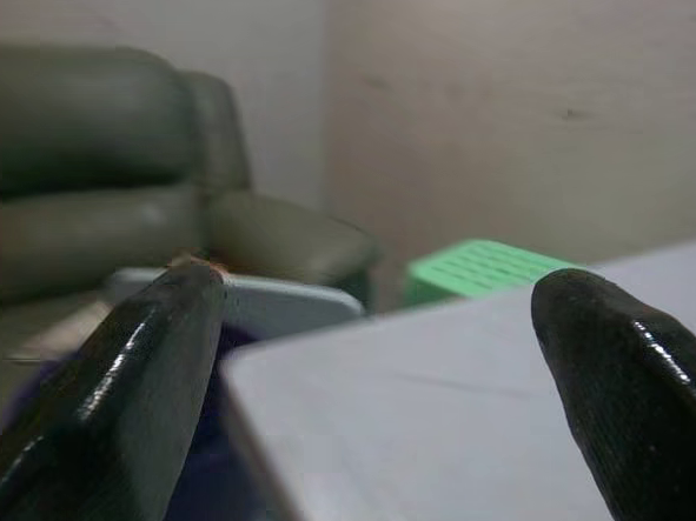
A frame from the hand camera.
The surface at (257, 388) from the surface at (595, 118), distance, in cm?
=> about 85.4 centimetres
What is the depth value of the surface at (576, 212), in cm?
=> about 93.0 centimetres
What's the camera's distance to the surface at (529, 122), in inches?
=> about 38.7 inches
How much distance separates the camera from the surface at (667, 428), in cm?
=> about 6.3 centimetres
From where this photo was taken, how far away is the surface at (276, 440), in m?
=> about 0.238 metres
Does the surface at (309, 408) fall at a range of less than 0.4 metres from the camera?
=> yes
